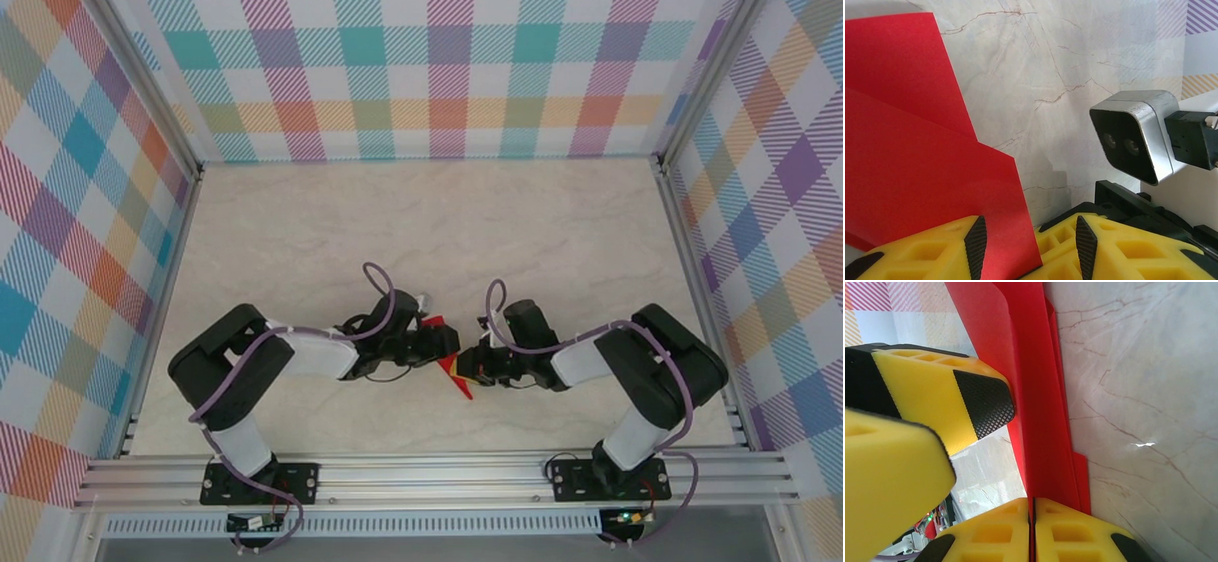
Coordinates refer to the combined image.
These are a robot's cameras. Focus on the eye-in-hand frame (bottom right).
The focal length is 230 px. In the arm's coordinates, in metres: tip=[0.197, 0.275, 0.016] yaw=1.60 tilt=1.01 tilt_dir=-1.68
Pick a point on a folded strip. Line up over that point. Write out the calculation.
Folded strip: pixel (1037, 399)
Spot straight below the gripper: (1051, 501)
Error right in the image ≈ 0.000 m
Error up in the image ≈ 0.045 m
Image right, in the arm's axes = (cos(yaw), sin(yaw)) = (cos(1.60), sin(1.60)) = (-0.029, 1.000)
Image up, in the arm's axes = (-sin(yaw), cos(yaw)) = (-1.000, -0.029)
Move = error right × image right + error up × image up = 0.000 × (-0.029, 1.000) + 0.045 × (-1.000, -0.029) = (-0.045, -0.001) m
Target = tip + move = (0.197, 0.275) + (-0.045, -0.001) = (0.152, 0.274) m
Length of the move = √((-0.045)² + (-0.001)²) = 0.045 m
Lined up before moving (within 0.02 m)? 0.045 ≥ 0.02, so no
